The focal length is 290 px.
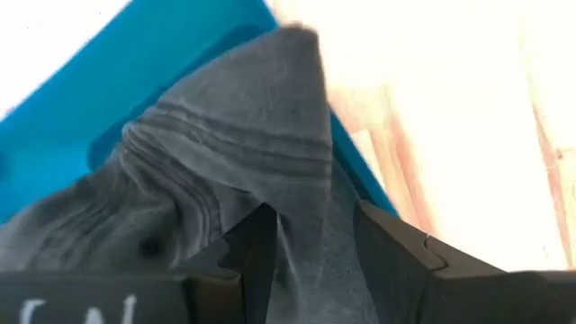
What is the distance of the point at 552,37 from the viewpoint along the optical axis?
0.162 m

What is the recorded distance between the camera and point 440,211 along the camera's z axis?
187 mm

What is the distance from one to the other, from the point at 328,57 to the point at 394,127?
0.198ft

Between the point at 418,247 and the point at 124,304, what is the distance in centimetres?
6.0

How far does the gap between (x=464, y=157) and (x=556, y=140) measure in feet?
0.169

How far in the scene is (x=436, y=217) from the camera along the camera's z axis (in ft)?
0.618

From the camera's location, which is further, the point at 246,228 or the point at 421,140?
the point at 421,140

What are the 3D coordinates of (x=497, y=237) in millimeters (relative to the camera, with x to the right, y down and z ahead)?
(133, 46, 185)

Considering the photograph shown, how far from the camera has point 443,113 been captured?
17.7 cm

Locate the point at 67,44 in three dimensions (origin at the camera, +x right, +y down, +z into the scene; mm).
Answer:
(-156, -84, 202)

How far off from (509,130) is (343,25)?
11.9 centimetres

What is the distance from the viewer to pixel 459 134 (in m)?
0.178

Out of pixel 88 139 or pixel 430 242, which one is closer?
pixel 430 242

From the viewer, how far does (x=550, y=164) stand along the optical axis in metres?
0.174

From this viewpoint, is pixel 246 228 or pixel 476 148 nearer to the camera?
pixel 246 228

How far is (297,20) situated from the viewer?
0.179 m

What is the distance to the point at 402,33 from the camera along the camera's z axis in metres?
0.172

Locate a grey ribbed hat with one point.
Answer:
(229, 180)
